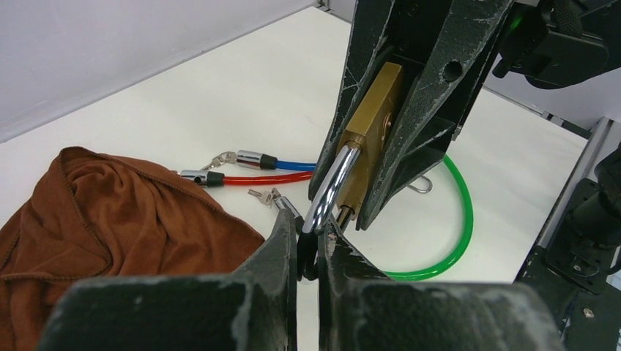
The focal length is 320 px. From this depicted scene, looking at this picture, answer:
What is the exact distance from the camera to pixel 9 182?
17.96 inches

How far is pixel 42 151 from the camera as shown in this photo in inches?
19.48

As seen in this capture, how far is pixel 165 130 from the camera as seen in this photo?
0.535m

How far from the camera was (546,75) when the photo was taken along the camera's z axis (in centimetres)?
21.6

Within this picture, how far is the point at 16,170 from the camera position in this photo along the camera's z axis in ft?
1.542

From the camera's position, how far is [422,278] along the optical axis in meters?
0.395

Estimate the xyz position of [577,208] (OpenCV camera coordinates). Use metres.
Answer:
(0.373, 0.046, 0.446)

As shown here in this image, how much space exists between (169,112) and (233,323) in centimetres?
60.2

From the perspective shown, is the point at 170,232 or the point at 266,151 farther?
the point at 266,151

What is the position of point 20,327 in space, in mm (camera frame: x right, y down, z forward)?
(-298, 152, 318)

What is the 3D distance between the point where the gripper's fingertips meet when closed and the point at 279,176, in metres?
0.332

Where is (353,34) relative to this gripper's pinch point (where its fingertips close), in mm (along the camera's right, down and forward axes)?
(20, -87, 3)

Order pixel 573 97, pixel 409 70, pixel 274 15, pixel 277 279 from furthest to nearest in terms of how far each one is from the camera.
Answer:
pixel 274 15
pixel 573 97
pixel 409 70
pixel 277 279

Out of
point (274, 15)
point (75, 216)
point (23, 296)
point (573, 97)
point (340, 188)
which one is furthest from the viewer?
point (274, 15)

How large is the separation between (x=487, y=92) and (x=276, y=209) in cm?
50.4

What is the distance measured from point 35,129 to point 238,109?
0.333 metres

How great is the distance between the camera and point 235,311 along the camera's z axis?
1.28 inches

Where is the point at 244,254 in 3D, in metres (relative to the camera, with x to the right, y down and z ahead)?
(-0.090, 0.100, 0.405)

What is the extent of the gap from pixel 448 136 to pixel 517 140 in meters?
0.486

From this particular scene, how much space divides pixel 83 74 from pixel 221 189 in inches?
13.89

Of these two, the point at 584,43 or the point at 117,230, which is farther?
the point at 117,230

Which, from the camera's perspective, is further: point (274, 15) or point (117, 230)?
point (274, 15)

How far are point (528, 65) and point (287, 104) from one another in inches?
16.99

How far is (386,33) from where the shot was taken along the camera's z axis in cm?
15.0

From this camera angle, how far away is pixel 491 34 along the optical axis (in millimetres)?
131

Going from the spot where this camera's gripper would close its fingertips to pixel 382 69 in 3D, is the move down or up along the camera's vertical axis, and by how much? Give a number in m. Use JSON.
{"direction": "up", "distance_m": 0.067}

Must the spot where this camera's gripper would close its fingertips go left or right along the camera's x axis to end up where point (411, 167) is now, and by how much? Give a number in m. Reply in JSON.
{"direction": "right", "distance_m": 0.055}
